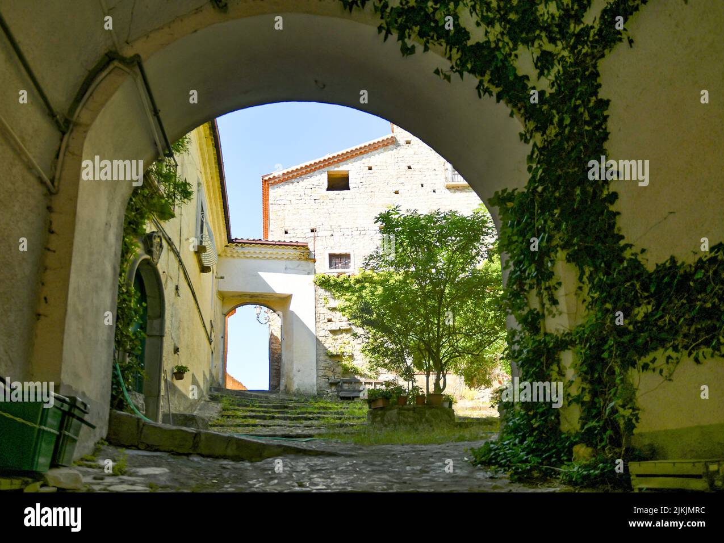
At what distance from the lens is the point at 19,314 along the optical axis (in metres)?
3.93

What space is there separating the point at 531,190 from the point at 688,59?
4.34 ft

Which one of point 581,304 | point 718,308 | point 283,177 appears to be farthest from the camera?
point 283,177

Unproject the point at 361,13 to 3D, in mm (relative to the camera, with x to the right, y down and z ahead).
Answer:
(-4, -1916, 4820)

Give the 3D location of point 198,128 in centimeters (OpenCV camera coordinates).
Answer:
(-306, -267, 1214)

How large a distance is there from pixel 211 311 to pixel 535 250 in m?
11.9

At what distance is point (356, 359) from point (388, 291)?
740cm

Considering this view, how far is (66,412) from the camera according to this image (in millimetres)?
3569

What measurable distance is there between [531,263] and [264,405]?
9.07 metres

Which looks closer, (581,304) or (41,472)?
(41,472)

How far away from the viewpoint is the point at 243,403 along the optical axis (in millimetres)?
13314

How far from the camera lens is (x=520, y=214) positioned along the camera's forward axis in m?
5.04

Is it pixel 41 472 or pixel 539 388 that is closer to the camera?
pixel 41 472

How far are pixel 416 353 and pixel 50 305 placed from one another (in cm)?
811

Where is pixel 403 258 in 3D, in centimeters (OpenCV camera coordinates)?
(72, -23, 1118)

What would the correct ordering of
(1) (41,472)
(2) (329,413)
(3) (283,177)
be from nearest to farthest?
(1) (41,472)
(2) (329,413)
(3) (283,177)

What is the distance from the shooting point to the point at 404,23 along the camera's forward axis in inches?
191

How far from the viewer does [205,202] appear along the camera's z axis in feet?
45.0

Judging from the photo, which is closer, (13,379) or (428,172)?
(13,379)

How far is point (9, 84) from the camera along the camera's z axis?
3545mm

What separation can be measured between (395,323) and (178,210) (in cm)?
414

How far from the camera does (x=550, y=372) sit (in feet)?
15.3

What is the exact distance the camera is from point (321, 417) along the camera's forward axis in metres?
11.7
